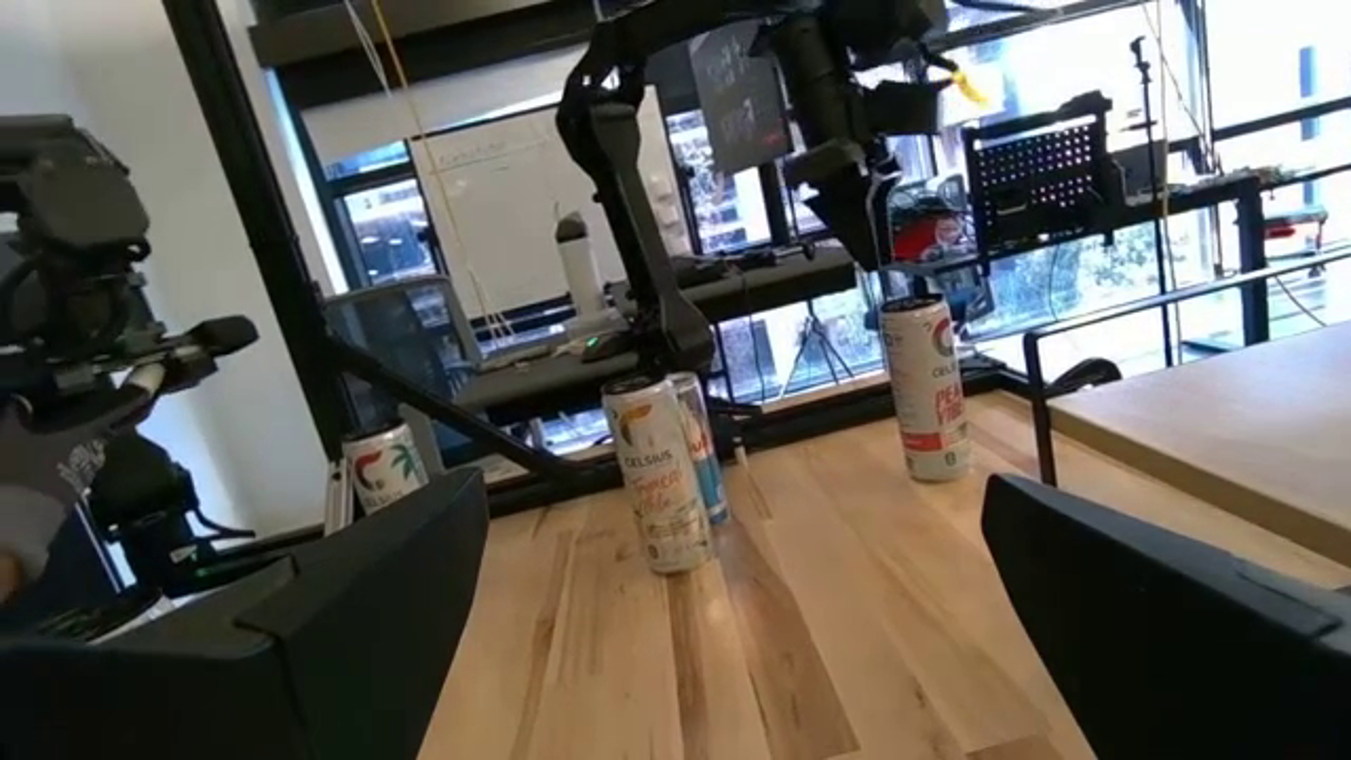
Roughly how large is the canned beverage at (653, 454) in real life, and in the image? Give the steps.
Physical size ≈ 16.0 cm
Edges: (634, 379), (685, 571)
Size in pixels = sqrt((685 - 634)^2 + (571 - 379)^2) = 199 px
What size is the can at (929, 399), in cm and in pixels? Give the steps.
Physical size ≈ 16.0 cm
Edges: (912, 298), (943, 479)
Size in pixels = sqrt((943 - 912)^2 + (479 - 298)^2) = 184 px
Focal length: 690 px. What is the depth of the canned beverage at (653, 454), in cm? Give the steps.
Depth = focal length * physical size / size in pixels = 690 * 16.0 / 199 = 55.5 cm
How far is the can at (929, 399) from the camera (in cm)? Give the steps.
Depth = focal length * physical size / size in pixels = 690 * 16.0 / 184 = 60.0 cm
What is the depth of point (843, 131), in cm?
54.0
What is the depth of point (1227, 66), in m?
3.437
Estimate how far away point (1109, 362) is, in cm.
68.5
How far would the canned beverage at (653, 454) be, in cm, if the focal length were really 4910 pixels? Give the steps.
Depth = focal length * physical size / size in pixels = 4910 * 16.0 / 199 = 394.8 cm
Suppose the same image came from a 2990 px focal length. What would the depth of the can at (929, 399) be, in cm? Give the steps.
Depth = focal length * physical size / size in pixels = 2990 * 16.0 / 184 = 260.0 cm
